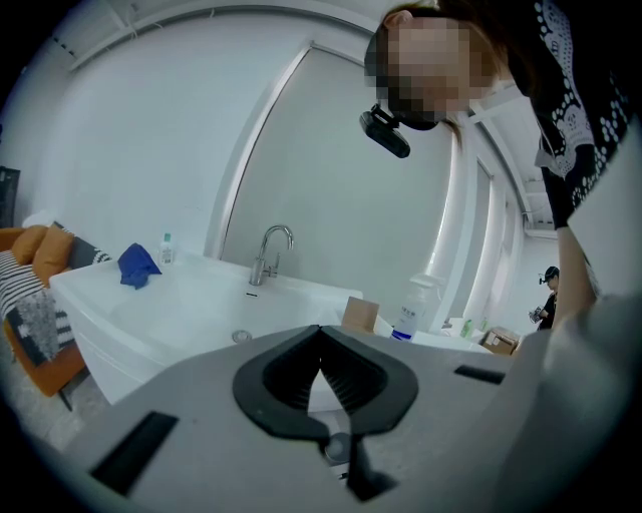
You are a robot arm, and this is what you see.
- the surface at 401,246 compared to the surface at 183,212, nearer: the surface at 183,212
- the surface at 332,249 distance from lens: 91 centimetres
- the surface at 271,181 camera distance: 76 centimetres
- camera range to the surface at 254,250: 80 centimetres
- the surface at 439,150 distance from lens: 103 centimetres
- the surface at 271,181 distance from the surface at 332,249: 52 centimetres
